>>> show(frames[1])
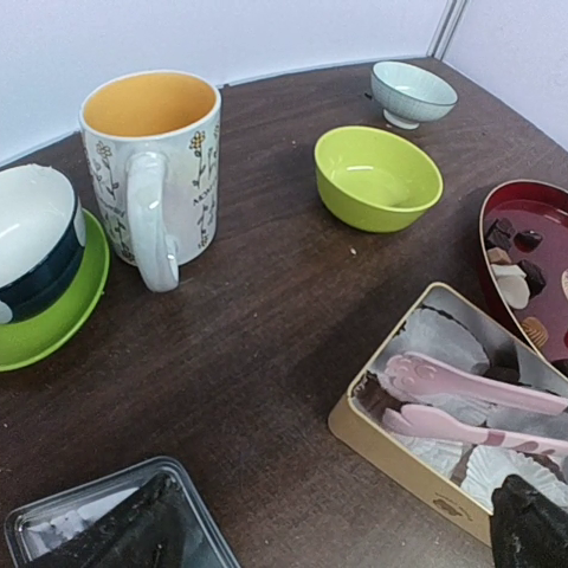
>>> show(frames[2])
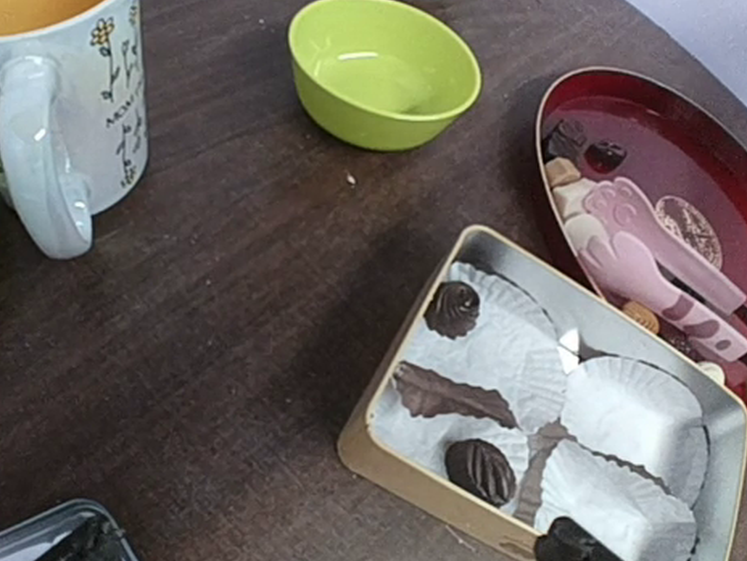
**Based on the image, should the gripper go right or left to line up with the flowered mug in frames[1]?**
Left.

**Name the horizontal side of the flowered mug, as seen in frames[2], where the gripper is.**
Right.

